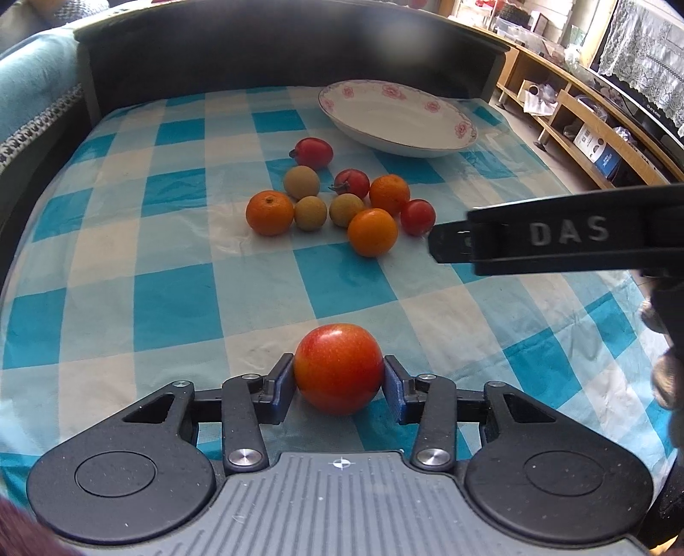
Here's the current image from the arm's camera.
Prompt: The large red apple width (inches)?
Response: 1.5

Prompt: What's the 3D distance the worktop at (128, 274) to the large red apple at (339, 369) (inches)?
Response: 6.3

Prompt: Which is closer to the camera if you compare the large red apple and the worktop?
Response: large red apple

